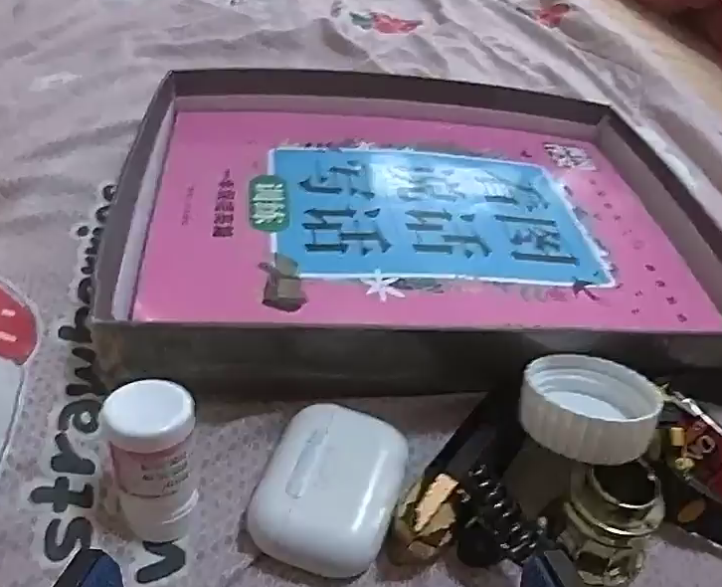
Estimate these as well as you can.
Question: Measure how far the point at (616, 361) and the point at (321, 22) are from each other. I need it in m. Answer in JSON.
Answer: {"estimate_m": 0.407}

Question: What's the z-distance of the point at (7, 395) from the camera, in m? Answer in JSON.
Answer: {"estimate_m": 0.198}

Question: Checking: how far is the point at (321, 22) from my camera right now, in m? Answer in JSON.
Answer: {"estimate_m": 0.511}

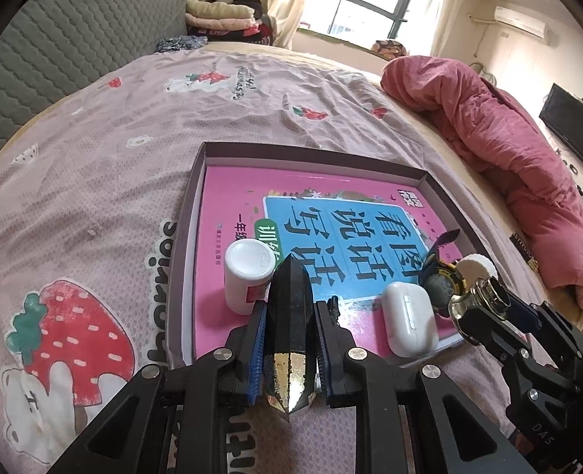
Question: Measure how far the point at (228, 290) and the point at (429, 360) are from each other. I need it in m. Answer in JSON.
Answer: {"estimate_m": 0.167}

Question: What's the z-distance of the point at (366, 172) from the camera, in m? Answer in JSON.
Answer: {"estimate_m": 0.290}

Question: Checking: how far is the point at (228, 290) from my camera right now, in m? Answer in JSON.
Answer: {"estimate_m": 0.133}

